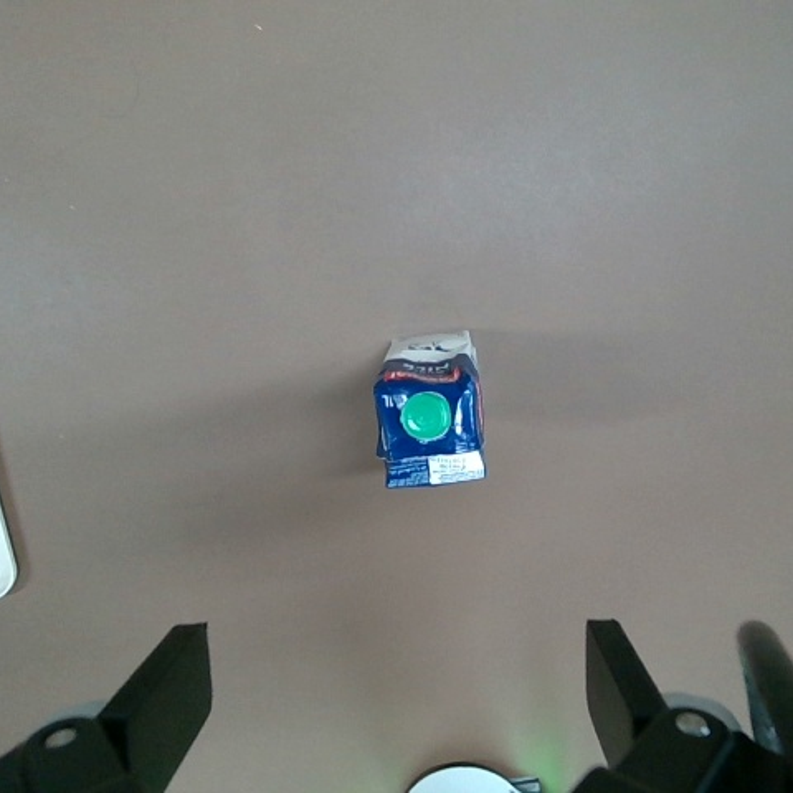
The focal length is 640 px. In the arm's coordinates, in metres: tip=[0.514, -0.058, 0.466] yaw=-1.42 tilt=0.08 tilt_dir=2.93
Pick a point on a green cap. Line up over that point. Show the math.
Green cap: at (427, 412)
Going straight down, the gripper lands at: (430, 414)
Gap right in the picture ≈ -0.003 m
Gap up in the picture ≈ 0.001 m
Picture right, in the arm's axes = (cos(yaw), sin(yaw)) = (cos(-1.42), sin(-1.42)) = (0.150, -0.989)
Picture up, in the arm's axes = (-sin(yaw), cos(yaw)) = (0.989, 0.150)
Move = gap right × picture right + gap up × picture up = -0.003 × (0.150, -0.989) + 0.001 × (0.989, 0.150) = (0.001, 0.003) m
Target = tip + move = (0.514, -0.058) + (0.001, 0.003) = (0.515, -0.055) m
Length of the move = √(0.001² + 0.003²) = 0.003 m
Lined up before the move (within 0.02 m)? 0.003 < 0.02, so yes
